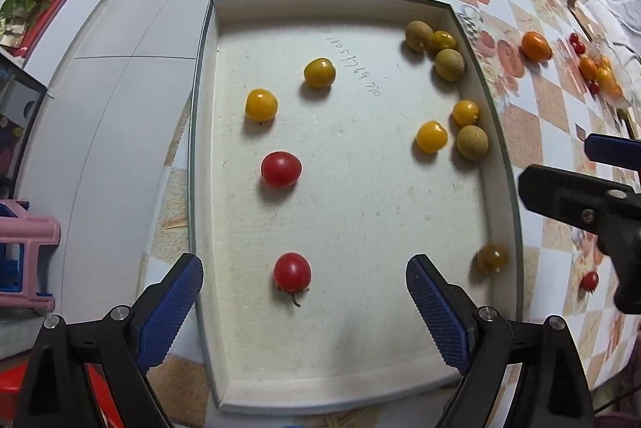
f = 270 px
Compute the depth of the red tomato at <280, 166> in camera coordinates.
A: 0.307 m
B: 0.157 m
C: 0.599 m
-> B
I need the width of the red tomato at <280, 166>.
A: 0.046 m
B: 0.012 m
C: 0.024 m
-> C
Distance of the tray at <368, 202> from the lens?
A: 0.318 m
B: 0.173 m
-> B
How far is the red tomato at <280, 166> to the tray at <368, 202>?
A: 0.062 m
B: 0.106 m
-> A
